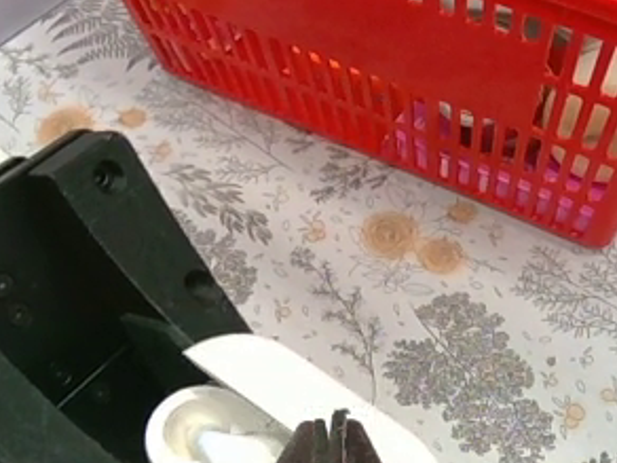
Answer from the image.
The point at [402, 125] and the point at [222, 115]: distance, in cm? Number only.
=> 17
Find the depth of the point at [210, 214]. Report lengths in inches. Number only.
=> 25
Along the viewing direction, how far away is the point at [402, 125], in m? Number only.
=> 0.56
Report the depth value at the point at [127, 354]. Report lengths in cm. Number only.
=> 21
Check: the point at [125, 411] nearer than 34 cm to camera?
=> yes
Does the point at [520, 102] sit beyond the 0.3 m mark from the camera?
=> yes
